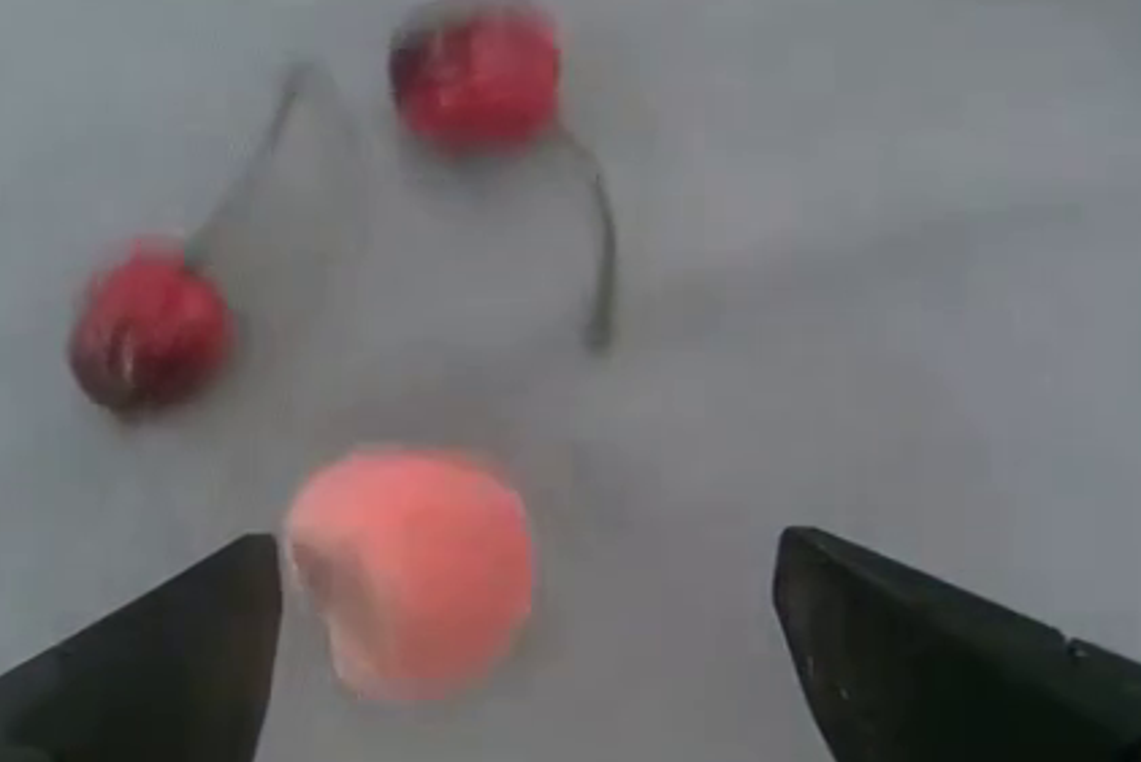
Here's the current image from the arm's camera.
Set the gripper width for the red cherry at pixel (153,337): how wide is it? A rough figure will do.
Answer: 23 mm
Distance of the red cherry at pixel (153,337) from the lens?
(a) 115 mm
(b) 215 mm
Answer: a
